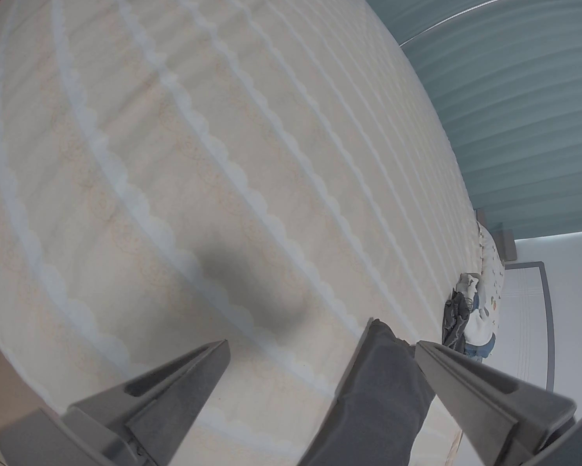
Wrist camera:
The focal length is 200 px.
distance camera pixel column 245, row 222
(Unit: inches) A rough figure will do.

7 inches

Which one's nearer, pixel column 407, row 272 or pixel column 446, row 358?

Pixel column 446, row 358

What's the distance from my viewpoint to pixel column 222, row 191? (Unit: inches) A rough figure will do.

6 inches

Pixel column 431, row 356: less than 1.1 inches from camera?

No

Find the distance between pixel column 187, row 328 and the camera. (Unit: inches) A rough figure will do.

5 inches

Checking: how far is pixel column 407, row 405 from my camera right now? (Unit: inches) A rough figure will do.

9 inches

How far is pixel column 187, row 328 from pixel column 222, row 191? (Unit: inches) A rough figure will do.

4 inches

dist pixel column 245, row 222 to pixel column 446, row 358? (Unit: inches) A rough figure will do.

6 inches

